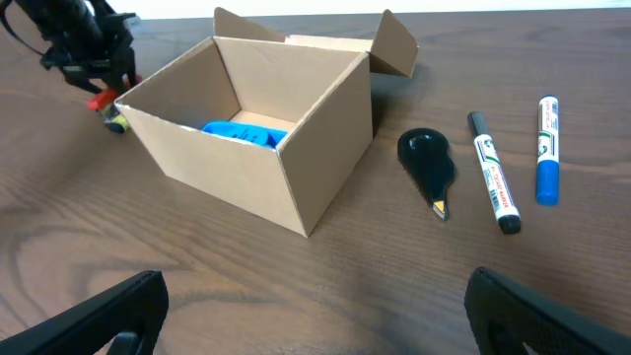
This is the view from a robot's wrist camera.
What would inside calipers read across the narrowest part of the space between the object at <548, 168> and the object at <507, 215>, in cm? 2.1
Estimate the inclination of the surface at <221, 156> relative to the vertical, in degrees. 1
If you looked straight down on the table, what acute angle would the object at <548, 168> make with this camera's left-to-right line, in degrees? 65
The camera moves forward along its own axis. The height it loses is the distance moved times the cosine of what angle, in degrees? 45
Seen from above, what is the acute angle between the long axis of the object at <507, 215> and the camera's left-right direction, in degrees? 82
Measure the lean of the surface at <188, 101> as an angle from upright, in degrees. 1
